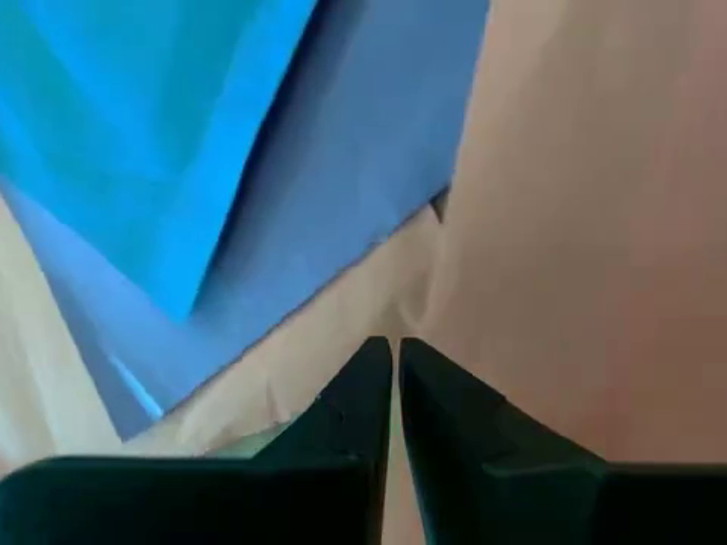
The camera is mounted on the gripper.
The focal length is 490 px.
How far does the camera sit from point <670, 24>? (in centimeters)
10.7 cm.
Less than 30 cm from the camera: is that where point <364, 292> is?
Yes.
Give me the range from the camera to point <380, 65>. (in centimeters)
13.1 cm.
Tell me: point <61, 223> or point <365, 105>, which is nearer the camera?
Point <365, 105>.
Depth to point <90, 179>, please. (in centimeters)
17.5 cm.
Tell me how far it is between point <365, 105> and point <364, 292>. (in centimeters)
5.2 cm.
